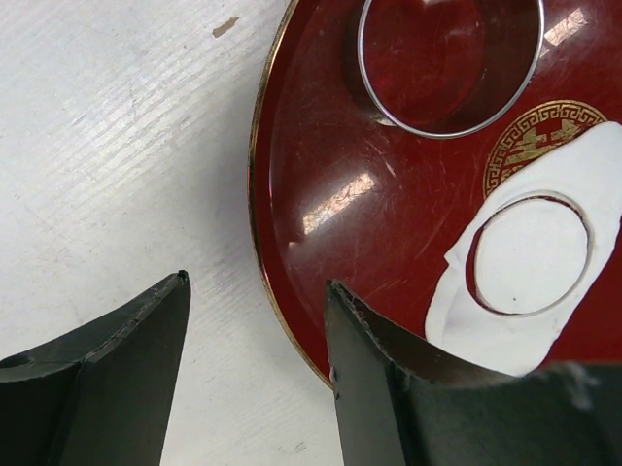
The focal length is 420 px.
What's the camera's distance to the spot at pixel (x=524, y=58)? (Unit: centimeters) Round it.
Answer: 17cm.
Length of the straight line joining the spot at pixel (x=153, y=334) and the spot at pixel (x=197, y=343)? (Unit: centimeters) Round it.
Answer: 12cm.
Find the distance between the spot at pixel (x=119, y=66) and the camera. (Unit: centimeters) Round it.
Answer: 17cm.
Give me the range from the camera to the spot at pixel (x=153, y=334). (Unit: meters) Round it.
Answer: 0.10m.
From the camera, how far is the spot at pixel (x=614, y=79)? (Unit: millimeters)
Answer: 209mm.
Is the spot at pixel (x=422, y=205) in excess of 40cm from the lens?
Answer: No.
